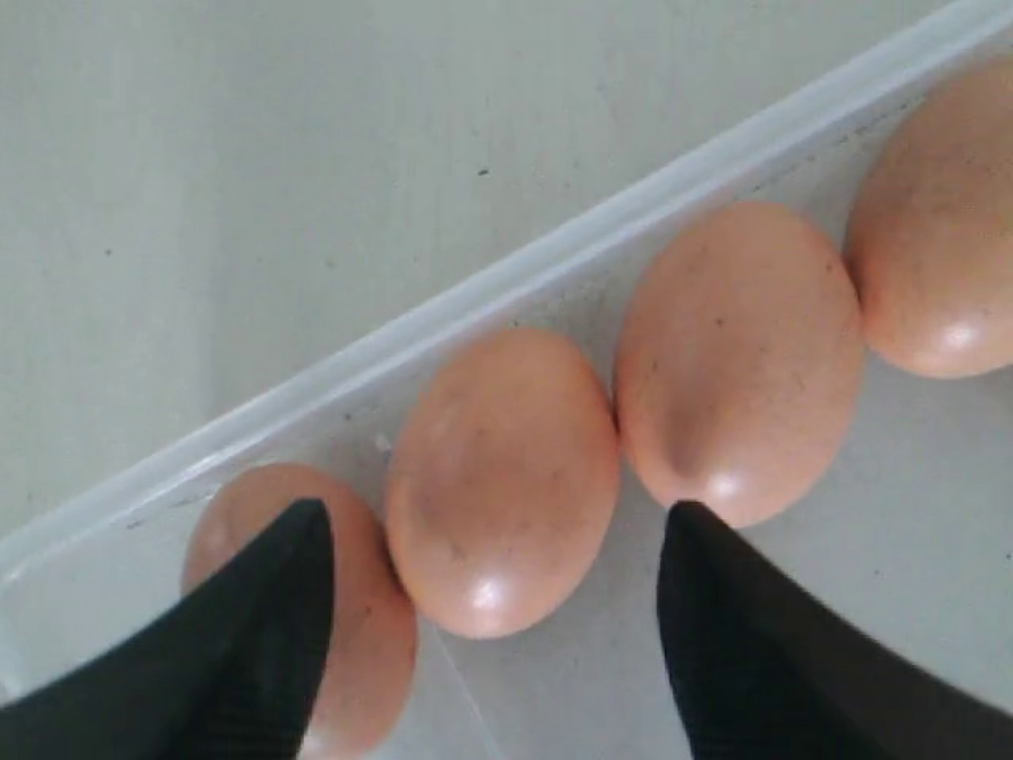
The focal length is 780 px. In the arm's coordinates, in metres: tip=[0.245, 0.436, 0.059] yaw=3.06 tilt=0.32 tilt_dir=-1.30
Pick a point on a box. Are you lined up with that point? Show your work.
Box: pixel (902, 537)
Going straight down, the gripper lands at: (506, 534)
Offset right in the picture ~ 0.080 m
Offset up in the picture ~ -0.009 m
Picture right, in the arm's axes = (cos(yaw), sin(yaw)) = (cos(3.06), sin(3.06)) = (-0.997, 0.082)
Picture up, in the arm's axes = (-sin(yaw), cos(yaw)) = (-0.082, -0.997)
Move = offset right * picture right + offset up * picture up = 0.080 * (-0.997, 0.082) + (-0.009) * (-0.082, -0.997) = (-0.079, 0.016) m
Goal = tip + move = (0.245, 0.436) + (-0.079, 0.016) = (0.166, 0.452) m
Length of the move = sqrt((-0.079)**2 + 0.016**2) = 0.081 m
Lined up (within 0.02 m)? 0.081 >= 0.02, so no
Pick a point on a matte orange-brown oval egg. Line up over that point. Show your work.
Matte orange-brown oval egg: pixel (929, 230)
Going straight down, the gripper lands at: (506, 534)
Offset right in the picture ~ 0.065 m
Offset up in the picture ~ 0.051 m
Picture right, in the arm's axes = (cos(yaw), sin(yaw)) = (cos(3.06), sin(3.06)) = (-0.997, 0.082)
Picture up, in the arm's axes = (-sin(yaw), cos(yaw)) = (-0.082, -0.997)
Move = offset right * picture right + offset up * picture up = 0.065 * (-0.997, 0.082) + 0.051 * (-0.082, -0.997) = (-0.069, -0.046) m
Goal = tip + move = (0.245, 0.436) + (-0.069, -0.046) = (0.176, 0.390) m
Length of the move = sqrt((-0.069)**2 + (-0.046)**2) = 0.083 m
Lined up already (within 0.02 m)? 0.083 >= 0.02, so no
